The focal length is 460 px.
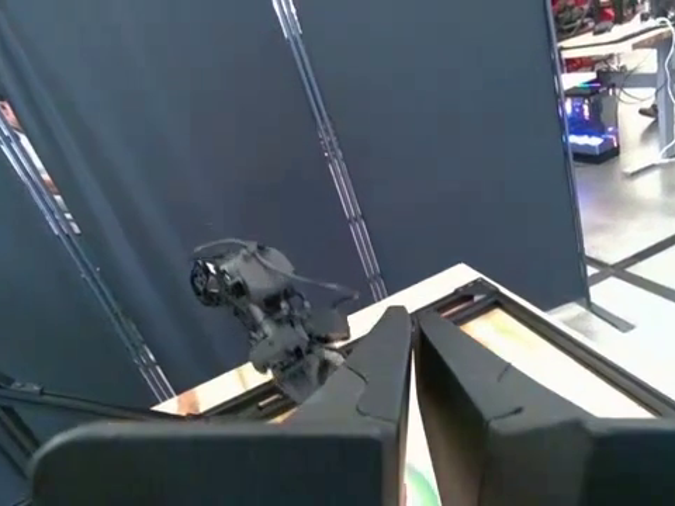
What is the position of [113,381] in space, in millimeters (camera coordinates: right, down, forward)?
(-739, 426, 1552)

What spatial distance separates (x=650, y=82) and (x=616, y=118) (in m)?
0.349

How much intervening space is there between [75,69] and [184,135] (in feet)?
1.007

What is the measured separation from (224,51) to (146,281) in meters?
0.726

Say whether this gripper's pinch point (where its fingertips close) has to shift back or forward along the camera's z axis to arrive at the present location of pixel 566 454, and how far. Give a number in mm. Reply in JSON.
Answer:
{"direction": "back", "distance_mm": 68}

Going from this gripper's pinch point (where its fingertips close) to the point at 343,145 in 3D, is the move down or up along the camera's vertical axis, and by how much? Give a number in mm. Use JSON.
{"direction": "up", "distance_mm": 350}

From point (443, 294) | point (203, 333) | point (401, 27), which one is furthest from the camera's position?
point (203, 333)

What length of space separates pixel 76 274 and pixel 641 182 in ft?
10.026

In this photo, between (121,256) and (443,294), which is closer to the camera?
(443,294)

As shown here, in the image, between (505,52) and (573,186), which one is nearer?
(505,52)

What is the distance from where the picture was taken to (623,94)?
119.58 inches

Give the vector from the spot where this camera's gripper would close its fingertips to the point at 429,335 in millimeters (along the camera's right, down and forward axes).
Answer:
(0, -3, -21)

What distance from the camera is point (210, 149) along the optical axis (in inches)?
53.33

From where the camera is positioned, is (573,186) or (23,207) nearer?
(23,207)

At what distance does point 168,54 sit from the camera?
125.7cm

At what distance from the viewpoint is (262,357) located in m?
0.525

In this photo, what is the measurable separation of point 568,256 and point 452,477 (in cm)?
186.6

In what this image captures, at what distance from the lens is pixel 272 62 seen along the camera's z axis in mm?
1303

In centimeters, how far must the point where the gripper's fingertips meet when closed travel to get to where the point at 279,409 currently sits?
67.5

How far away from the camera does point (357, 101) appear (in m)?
1.373

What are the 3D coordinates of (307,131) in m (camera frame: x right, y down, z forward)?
(-0.088, -0.365, 1.379)

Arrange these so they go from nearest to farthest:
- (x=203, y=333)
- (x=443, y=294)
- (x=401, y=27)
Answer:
1. (x=443, y=294)
2. (x=401, y=27)
3. (x=203, y=333)

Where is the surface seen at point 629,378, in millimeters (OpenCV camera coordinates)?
(363, 157, 539)

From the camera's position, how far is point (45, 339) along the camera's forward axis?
57.70 inches

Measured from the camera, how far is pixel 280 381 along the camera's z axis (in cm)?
55.7

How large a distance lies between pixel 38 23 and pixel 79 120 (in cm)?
24.1

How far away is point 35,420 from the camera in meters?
0.659
